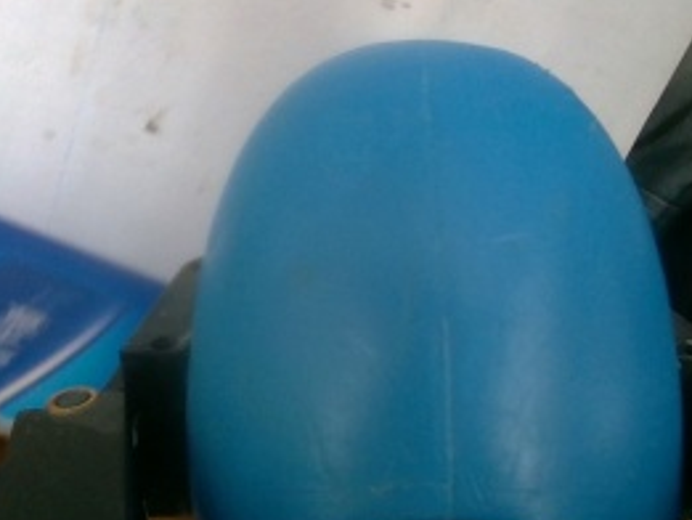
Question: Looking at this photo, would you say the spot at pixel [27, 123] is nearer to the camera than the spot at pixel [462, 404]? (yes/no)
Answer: no

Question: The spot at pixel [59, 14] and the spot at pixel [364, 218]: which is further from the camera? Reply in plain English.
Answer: The spot at pixel [59, 14] is further away.

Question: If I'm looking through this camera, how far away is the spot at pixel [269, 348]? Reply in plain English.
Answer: Approximately 67 millimeters.

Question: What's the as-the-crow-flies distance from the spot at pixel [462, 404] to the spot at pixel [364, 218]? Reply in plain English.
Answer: About 24 millimeters apart.

